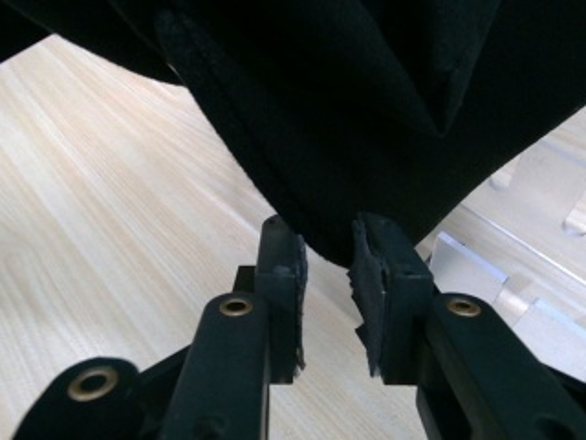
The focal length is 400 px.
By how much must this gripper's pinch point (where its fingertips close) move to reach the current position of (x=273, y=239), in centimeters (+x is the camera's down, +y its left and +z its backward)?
(-0.2, 1.3, 2.1)

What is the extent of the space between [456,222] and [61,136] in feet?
0.96

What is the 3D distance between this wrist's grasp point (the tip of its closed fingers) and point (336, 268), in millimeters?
114

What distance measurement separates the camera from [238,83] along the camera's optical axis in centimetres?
7.1

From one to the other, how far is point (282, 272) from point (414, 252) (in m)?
0.03

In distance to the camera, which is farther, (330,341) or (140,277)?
(140,277)

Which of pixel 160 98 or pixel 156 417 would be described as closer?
pixel 156 417

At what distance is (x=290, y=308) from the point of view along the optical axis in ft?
0.25

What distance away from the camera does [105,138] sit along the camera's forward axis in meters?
0.30

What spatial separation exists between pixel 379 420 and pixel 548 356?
8.3 cm

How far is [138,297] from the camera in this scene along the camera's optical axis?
0.23m

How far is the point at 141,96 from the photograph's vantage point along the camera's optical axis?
321mm

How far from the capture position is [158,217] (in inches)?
10.11

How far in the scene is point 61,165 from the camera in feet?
0.95

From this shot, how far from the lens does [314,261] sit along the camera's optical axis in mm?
227

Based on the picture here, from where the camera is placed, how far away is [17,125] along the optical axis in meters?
0.32

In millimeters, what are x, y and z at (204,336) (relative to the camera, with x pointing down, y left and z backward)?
(19, 14, -64)

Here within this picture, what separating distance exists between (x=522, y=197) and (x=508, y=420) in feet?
0.60

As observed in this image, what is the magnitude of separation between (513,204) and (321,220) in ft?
0.53

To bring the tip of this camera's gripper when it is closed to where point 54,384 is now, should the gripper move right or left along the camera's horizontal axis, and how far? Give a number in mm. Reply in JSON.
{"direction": "left", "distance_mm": 43}

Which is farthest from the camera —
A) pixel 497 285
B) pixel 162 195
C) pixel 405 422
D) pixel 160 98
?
pixel 160 98

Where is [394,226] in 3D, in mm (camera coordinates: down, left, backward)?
(2, -24, -96)

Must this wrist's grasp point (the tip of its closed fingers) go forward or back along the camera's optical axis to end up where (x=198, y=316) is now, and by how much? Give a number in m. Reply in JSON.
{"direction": "forward", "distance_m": 0.107}

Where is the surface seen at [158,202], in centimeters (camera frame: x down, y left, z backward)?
(-1.1, 8.9, -26.3)

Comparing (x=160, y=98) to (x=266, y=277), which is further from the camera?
(x=160, y=98)

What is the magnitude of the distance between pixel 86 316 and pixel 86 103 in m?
0.19

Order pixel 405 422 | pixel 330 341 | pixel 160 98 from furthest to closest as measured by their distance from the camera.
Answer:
pixel 160 98 → pixel 330 341 → pixel 405 422
